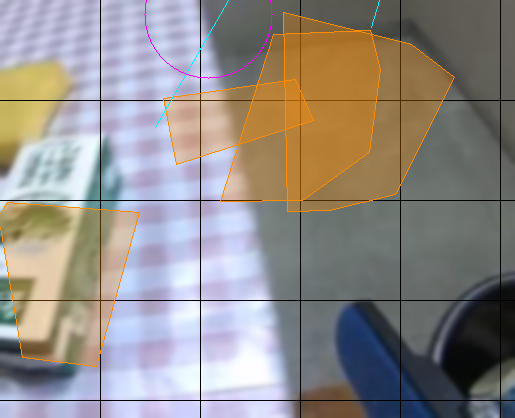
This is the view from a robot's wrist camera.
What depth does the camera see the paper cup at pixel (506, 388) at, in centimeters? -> About 49 cm from the camera.
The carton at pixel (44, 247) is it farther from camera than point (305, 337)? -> No
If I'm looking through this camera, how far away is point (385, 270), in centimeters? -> Somewhere near 126 cm.
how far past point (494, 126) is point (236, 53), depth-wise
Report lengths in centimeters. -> 39 cm.
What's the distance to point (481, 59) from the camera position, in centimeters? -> 150 cm or so.
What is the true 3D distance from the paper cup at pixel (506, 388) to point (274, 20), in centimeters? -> Just about 168 cm.
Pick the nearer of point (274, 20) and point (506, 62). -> Pretty sure it's point (506, 62).
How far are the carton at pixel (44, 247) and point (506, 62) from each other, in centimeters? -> The distance is about 156 cm.
